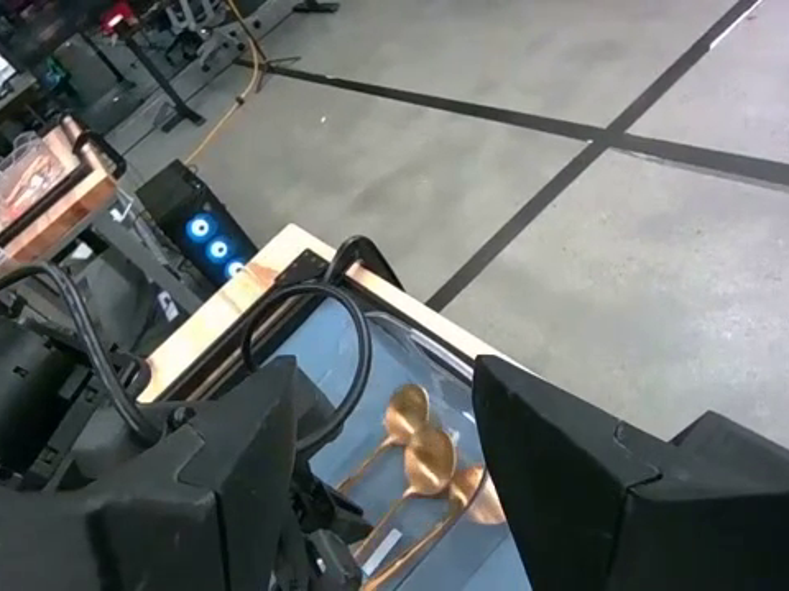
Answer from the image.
1. After going 20cm forward, am I still short of the gold spoon at column 406, row 417?
yes
2. Where does the gold spoon at column 406, row 417 sit, left or right, with respect to the gripper?
Right, no doubt.
